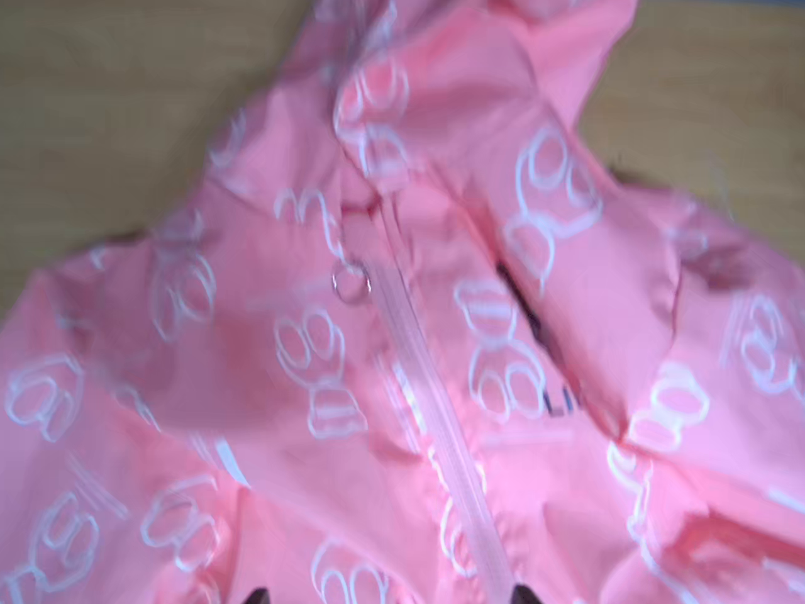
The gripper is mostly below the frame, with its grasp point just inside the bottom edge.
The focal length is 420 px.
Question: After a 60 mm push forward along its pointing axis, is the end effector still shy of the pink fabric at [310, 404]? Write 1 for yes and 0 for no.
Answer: 1

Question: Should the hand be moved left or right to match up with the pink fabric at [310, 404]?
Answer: left

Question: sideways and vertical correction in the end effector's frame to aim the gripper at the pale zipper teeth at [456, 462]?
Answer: 42 mm right; 47 mm down

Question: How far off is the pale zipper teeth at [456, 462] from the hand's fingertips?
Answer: 120 mm

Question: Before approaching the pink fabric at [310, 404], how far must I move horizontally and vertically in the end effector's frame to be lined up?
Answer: 30 mm left; 24 mm down

